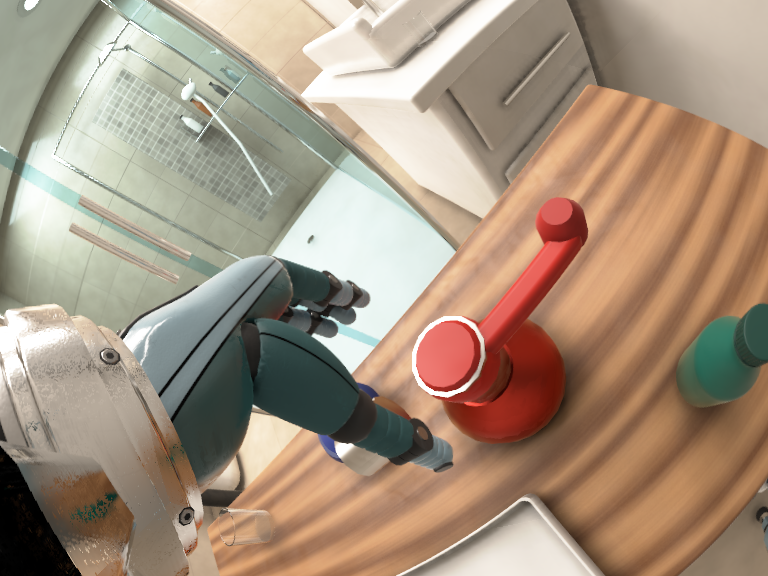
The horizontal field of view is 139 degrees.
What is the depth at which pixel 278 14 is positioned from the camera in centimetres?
168.5

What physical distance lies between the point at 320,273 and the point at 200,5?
2.722 metres

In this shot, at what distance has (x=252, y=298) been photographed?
0.086 metres

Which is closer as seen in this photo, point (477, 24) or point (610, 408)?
point (610, 408)

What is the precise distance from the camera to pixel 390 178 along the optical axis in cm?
95.7

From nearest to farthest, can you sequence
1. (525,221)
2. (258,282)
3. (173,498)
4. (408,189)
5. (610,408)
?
1. (173,498)
2. (258,282)
3. (610,408)
4. (525,221)
5. (408,189)

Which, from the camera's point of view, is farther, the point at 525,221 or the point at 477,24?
the point at 477,24

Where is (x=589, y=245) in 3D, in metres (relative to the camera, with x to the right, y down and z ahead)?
(0.217, -0.045, 0.284)

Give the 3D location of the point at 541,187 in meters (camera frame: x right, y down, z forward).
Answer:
(0.196, -0.125, 0.348)

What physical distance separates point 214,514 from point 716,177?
309.6cm

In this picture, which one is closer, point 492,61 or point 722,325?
point 722,325

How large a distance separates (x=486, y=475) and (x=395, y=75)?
80.0cm

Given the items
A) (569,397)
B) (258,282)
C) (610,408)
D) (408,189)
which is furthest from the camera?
(408,189)

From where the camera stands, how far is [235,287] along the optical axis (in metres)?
0.084

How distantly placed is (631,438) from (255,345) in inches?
11.58

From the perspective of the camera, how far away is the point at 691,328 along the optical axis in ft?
0.610

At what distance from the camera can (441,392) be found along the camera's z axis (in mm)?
196

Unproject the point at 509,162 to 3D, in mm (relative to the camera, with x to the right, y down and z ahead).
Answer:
(388, -388, 876)

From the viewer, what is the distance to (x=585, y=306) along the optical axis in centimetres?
26.7

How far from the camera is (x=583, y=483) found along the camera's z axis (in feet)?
0.663

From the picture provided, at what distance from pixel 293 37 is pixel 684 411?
2.823 m

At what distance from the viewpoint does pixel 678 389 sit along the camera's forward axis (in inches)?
6.89

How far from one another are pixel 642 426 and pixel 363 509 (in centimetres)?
32.4
